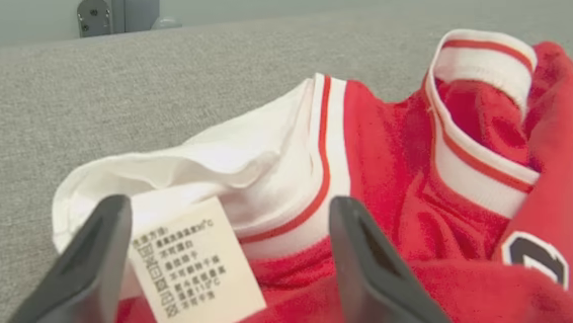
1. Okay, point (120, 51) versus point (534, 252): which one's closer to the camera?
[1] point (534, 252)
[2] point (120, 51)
1
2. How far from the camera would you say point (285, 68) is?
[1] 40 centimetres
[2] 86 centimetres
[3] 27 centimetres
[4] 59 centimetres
3
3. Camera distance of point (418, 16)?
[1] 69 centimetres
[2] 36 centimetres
2
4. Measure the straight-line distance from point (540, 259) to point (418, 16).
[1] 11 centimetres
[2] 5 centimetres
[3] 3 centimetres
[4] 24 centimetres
4
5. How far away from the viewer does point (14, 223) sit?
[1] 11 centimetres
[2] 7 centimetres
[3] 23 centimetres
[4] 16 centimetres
4
